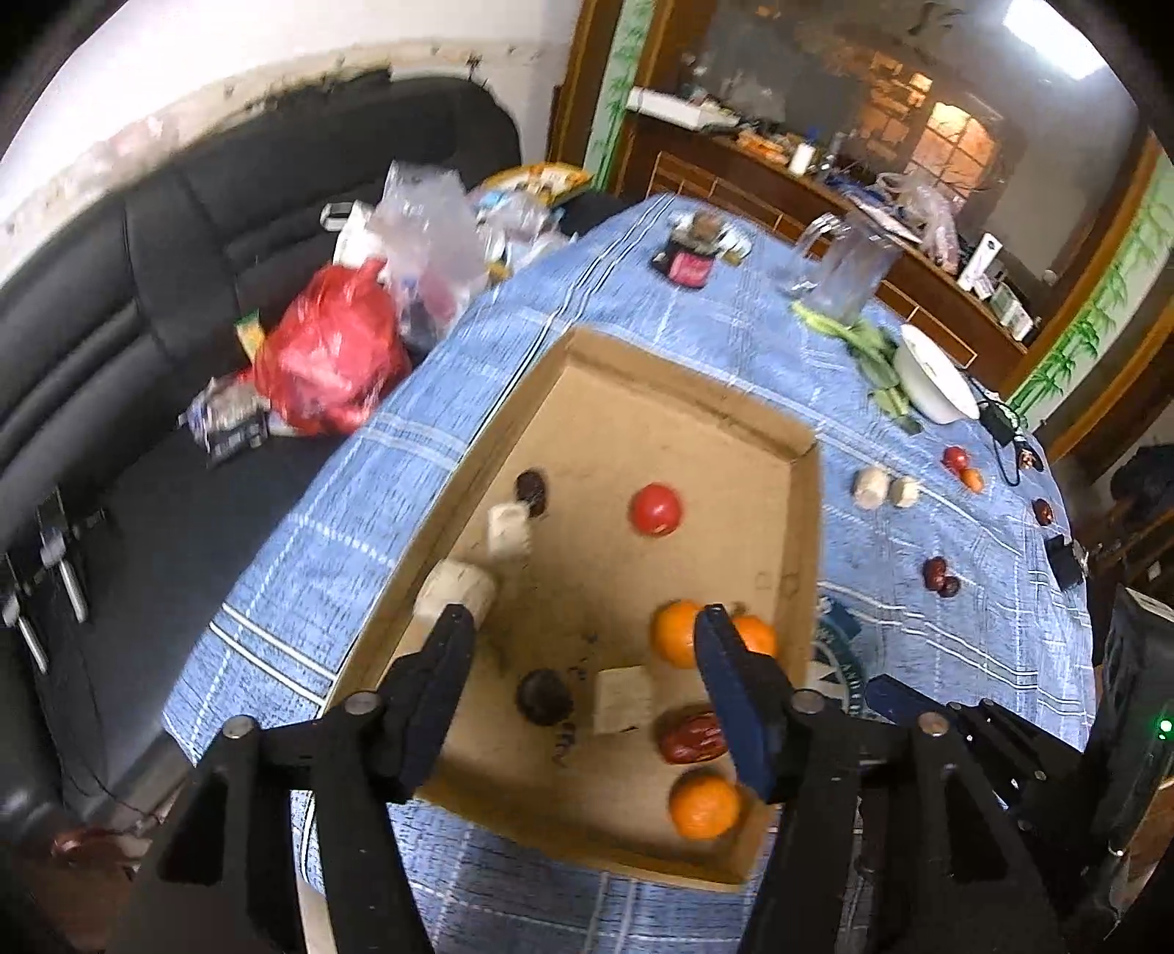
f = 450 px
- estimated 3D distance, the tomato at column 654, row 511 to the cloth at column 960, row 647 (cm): 31
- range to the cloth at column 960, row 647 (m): 0.27
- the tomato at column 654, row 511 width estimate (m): 0.03
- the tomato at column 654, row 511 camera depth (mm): 250
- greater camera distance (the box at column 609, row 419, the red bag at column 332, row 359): red bag
